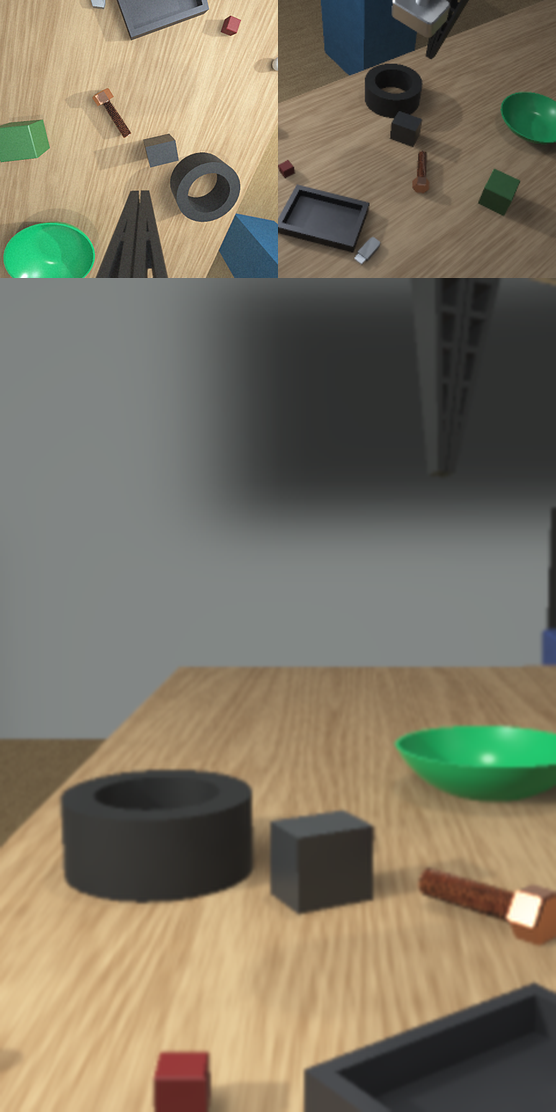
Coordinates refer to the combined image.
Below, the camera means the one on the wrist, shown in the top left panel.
What's the along-axis gap between the gripper tips and the cube @ x=20, y=140, in mm? Format: JSON
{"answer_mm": 160}
What's the along-axis gap between the gripper tips and the roll of tape, in mm? Format: JSON
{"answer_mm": 201}
What's the along-axis gap between the gripper tips and the bolt, in mm? Format: JSON
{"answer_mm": 209}
What's the along-axis gap between the gripper tips and the block @ x=161, y=150, in mm? Format: JSON
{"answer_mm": 185}
What's the along-axis gap between the gripper tips and the bowl, in mm? Format: JSON
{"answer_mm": 166}
